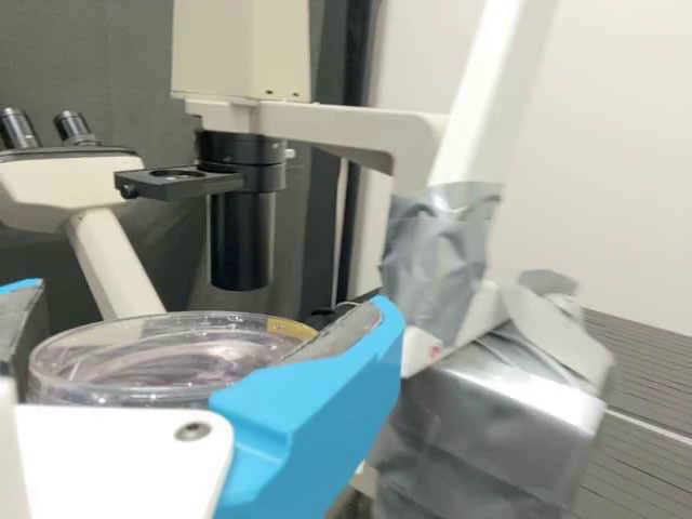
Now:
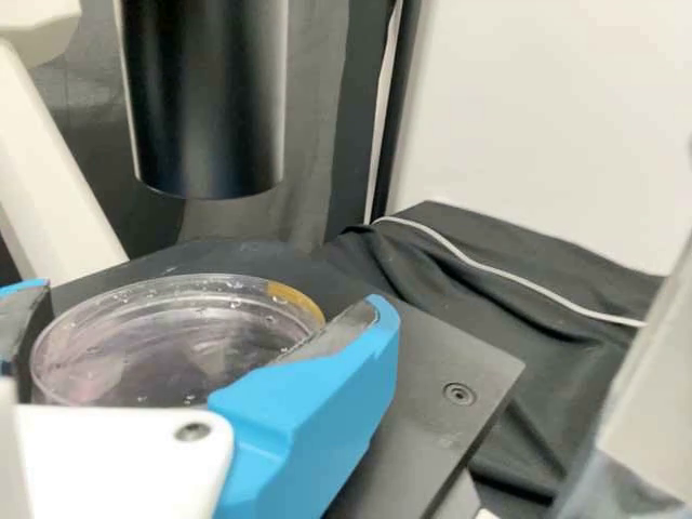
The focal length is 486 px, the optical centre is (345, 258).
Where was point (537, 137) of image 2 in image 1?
hidden
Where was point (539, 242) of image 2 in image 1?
hidden
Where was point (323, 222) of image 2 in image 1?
[298, 310]
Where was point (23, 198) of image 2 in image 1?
[122, 296]
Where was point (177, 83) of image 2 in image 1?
[232, 245]
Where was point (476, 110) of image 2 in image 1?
hidden
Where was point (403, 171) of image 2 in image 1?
[361, 265]
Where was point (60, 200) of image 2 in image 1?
[142, 296]
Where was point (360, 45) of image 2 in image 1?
[320, 173]
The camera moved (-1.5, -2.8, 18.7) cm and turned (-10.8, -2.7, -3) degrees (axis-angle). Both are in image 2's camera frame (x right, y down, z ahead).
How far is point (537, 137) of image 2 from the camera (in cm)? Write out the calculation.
Same point in image 1: hidden, so can't triangulate
Depth by eye ≈ 72.0 cm
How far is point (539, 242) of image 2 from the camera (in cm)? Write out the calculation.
Same point in image 1: hidden, so can't triangulate
Depth by eye ≈ 70.0 cm
